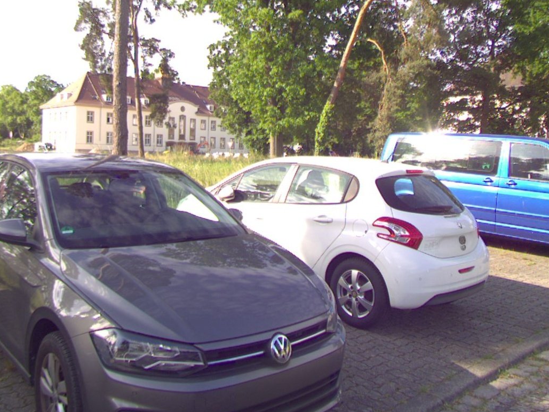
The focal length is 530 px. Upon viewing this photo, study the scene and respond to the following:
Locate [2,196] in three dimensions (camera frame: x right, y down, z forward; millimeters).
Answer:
(-1961, -63, 3657)

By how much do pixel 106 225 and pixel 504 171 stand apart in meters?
7.26

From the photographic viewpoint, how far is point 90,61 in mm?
47494

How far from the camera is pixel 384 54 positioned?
37.1 meters

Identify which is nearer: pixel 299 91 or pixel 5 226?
pixel 5 226

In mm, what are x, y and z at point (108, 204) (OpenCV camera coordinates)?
(-1687, -15, 5229)

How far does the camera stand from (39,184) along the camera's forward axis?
333cm

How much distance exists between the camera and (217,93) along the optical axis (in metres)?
64.4

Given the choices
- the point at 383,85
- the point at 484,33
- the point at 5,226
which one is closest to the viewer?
the point at 5,226

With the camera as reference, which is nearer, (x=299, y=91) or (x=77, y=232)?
(x=77, y=232)

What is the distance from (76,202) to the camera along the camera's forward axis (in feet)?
16.4

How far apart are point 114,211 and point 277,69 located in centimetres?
3540

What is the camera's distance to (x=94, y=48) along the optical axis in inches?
1927

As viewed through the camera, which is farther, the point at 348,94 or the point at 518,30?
the point at 518,30

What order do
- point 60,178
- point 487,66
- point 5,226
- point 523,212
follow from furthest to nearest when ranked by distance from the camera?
point 487,66 > point 523,212 > point 60,178 > point 5,226

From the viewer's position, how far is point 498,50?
4797 centimetres

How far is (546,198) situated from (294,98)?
1520 inches

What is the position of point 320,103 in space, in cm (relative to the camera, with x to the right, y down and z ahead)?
(397, -865, 4635)

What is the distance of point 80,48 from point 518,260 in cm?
4674

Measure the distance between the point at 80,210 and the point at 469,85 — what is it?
46617mm

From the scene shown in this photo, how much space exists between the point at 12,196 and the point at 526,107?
175ft

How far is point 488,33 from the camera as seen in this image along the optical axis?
49.2 metres

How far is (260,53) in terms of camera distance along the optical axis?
41017 mm
